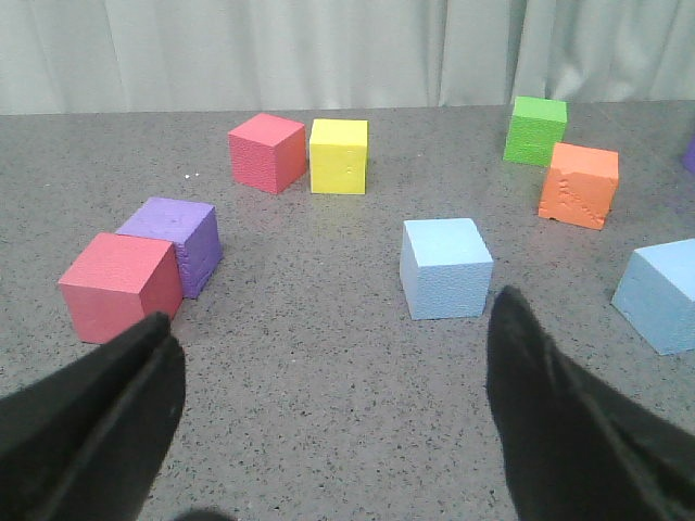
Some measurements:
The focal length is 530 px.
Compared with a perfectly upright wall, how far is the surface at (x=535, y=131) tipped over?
1°
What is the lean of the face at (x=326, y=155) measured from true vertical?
3°
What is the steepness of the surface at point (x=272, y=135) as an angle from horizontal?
2°
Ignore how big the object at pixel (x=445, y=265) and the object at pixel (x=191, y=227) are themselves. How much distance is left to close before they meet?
16.0 cm
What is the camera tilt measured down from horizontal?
39°
